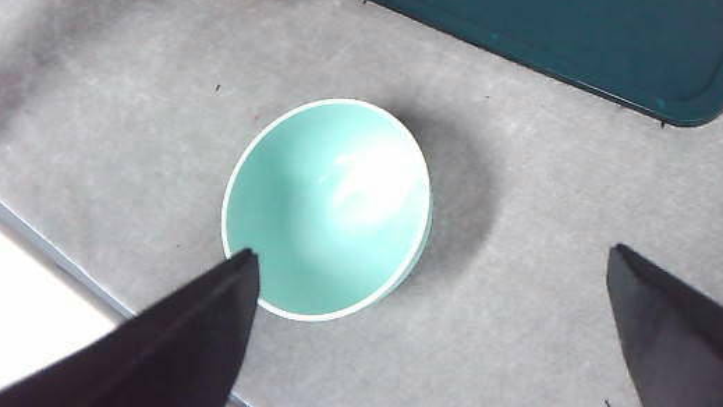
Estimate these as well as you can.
Camera view: the teal bowl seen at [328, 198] left or right of the gripper? left
How far does the TCP still need to travel forward to reach the level of the teal bowl? approx. 244 mm
